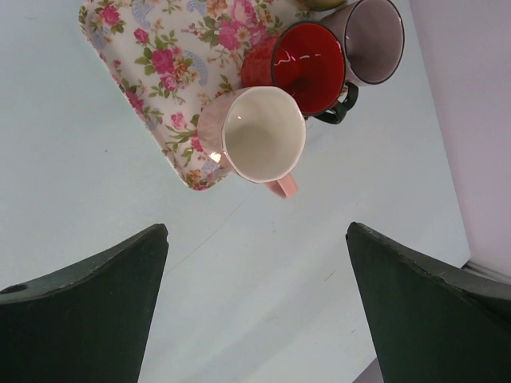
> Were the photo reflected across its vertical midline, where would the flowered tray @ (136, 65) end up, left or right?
right
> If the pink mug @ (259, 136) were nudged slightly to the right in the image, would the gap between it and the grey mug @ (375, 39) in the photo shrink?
yes
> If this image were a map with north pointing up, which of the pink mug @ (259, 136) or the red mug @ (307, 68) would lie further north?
the red mug
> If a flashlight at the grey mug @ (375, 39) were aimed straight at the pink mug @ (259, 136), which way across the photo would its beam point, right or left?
left
